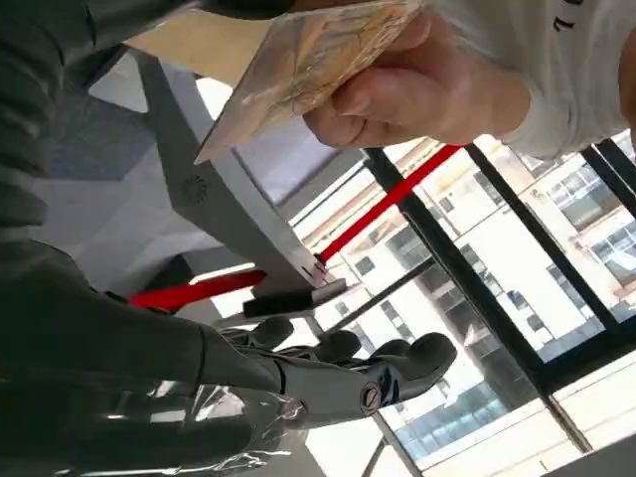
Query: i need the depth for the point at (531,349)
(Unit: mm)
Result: I'd say 2892 millimetres.
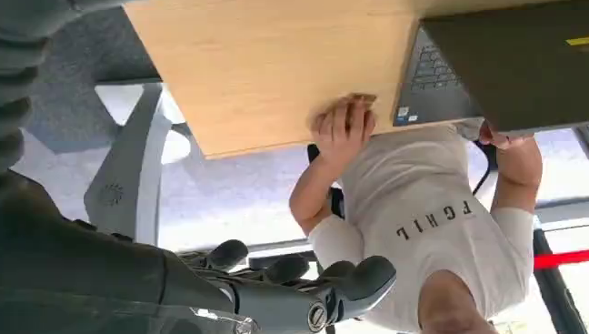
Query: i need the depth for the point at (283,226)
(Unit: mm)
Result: I'd say 3081 millimetres.
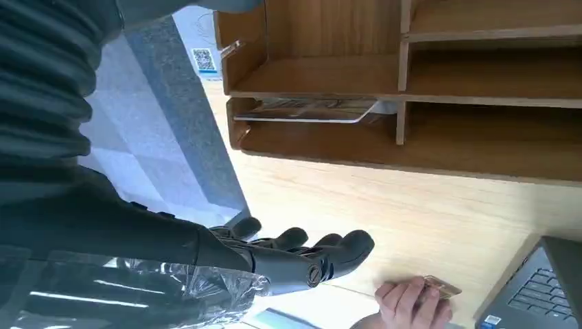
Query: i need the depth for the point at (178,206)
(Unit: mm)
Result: I'd say 2297 millimetres.
